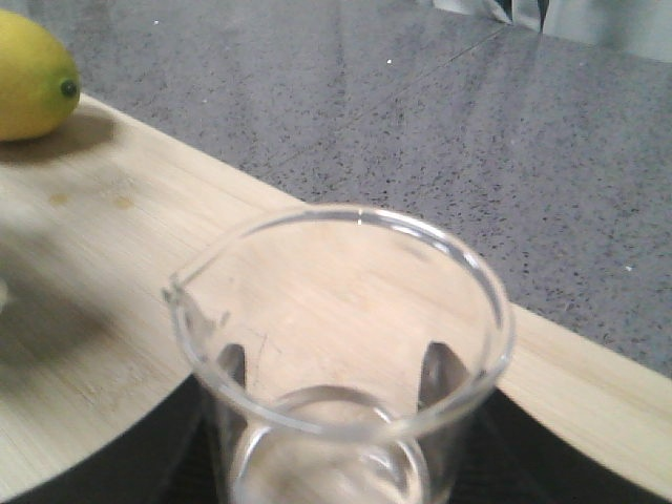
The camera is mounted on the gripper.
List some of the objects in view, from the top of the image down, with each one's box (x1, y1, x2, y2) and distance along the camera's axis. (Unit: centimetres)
yellow lemon: [0, 9, 80, 141]; 23.7 cm
wooden cutting board: [0, 97, 672, 500]; 22.4 cm

